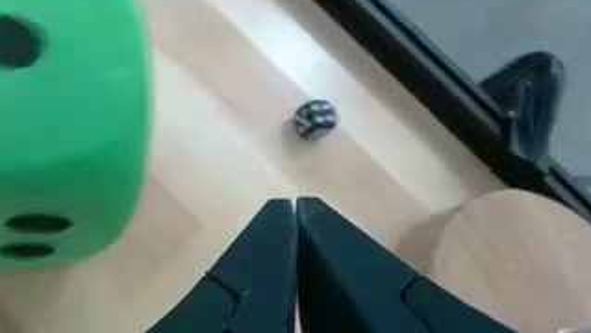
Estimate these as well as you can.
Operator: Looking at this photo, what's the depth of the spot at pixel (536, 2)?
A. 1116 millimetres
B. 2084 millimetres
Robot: B
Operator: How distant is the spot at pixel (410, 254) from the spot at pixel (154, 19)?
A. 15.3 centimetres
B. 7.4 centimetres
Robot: A
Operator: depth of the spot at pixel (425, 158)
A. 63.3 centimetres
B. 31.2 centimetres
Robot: B
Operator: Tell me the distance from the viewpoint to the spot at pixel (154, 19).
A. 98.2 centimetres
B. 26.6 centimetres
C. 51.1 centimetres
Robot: B
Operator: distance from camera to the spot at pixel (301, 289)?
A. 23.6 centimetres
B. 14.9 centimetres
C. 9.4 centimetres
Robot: C
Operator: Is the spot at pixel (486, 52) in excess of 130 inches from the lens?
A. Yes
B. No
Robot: B
